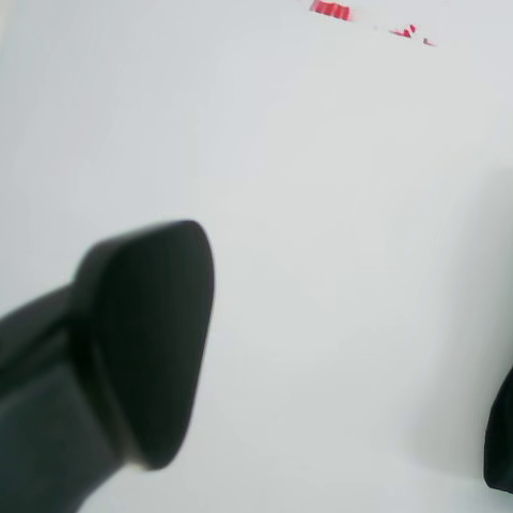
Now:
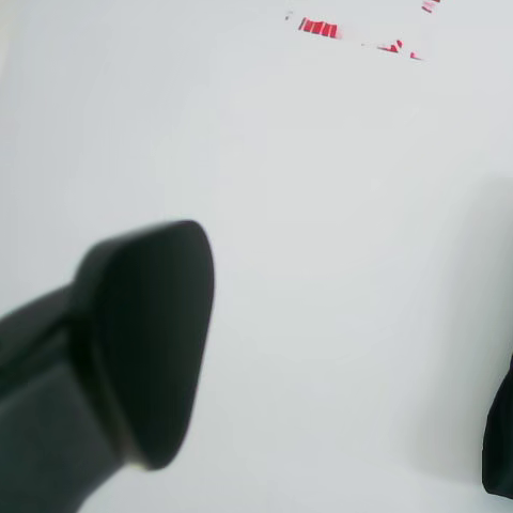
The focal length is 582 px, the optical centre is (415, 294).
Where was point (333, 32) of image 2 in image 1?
[346, 14]
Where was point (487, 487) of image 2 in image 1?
[489, 482]
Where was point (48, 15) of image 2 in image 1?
out of view
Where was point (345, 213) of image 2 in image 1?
[353, 200]
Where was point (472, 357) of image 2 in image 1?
[478, 350]
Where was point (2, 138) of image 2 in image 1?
[0, 110]
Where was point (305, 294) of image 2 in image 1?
[309, 281]
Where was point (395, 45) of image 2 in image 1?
[409, 30]
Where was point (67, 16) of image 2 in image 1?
out of view
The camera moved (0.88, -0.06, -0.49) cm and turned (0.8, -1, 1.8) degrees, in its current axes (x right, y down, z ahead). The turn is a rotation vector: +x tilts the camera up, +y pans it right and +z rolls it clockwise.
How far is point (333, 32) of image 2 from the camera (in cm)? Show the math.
Same point in image 1: (346, 14)
Lens distortion: small
With the camera's turn undone = (346, 14) rotated by (-0.8, 1, -1.8) degrees = (348, 27)
Disparity in x = 348 − 333 = 15 px
Pixels from centre = 348 − 415 = -67 px
Depth = (focal length × move right − pixels from centre × move ahead) / disparity = (582 × 0.88 − (-67) × (-0.49)) / 15 = (512.16 − 32.83) / 15 = 479.33 / 15 = 32.0 cm
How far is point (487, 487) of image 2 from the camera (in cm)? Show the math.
Same point in image 1: (489, 482)
Lens distortion: small
With the camera's turn undone = (489, 482) rotated by (-0.8, 1, -1.8) degrees = (506, 489)
Disparity in x = 506 − 487 = 19 px
Pixels from centre = 506 − 415 = 91 px
Depth = (focal length × move right − pixels from centre × move ahead) / disparity = (582 × 0.88 − 91 × (-0.49)) / 19 = (512.16 − (-44.59)) / 19 = 556.75 / 19 = 29.3 cm
